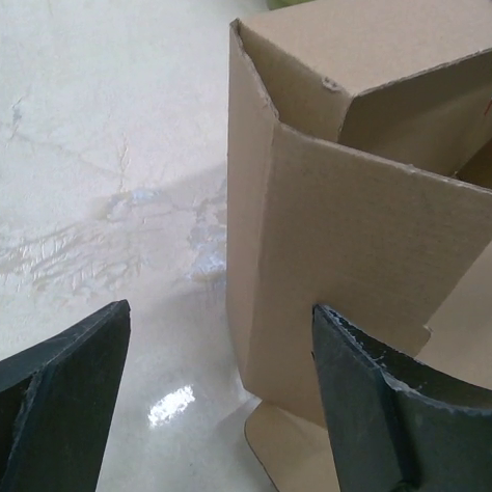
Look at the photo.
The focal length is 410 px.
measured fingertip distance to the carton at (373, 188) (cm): 7.2
